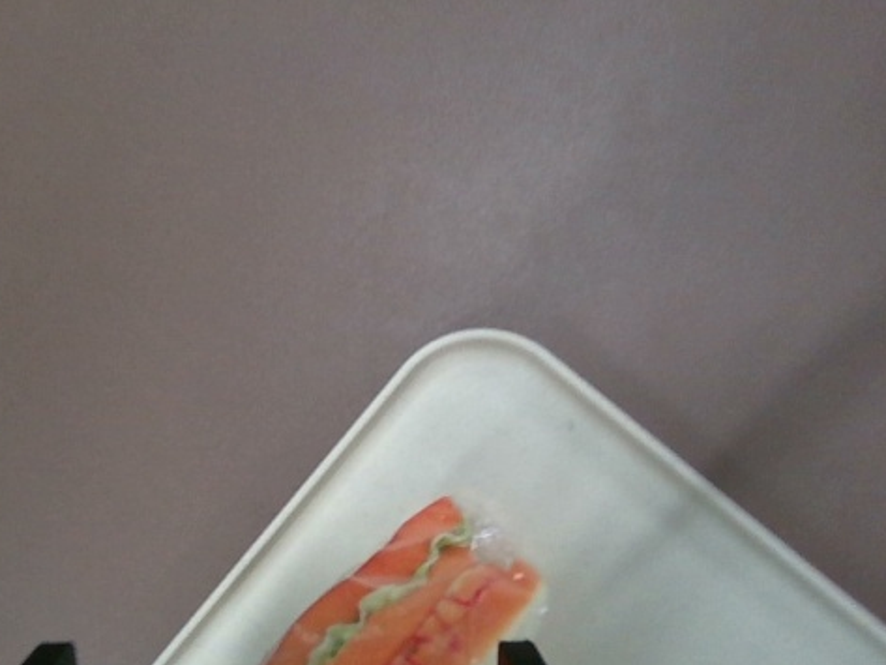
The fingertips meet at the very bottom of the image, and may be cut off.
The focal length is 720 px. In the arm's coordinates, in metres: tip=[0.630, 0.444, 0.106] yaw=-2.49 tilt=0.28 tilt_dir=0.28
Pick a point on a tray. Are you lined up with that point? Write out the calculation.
Tray: at (688, 630)
Spot straight below the gripper: (359, 577)
Offset right in the image ≈ 0.099 m
Offset up in the image ≈ -0.029 m
Image right, in the arm's axes = (cos(yaw), sin(yaw)) = (cos(-2.49), sin(-2.49)) = (-0.795, -0.606)
Image up, in the arm's axes = (-sin(yaw), cos(yaw)) = (0.606, -0.795)
Move = offset right · image right + offset up · image up = 0.099 · (-0.795, -0.606) + (-0.029) · (0.606, -0.795) = (-0.096, -0.037) m
New position = tip + move = (0.630, 0.444) + (-0.096, -0.037) = (0.534, 0.407) m
Length of the move = √((-0.096)² + (-0.037)²) = 0.103 m
Lined up (within 0.02 m)? 0.103 ≥ 0.02, so no
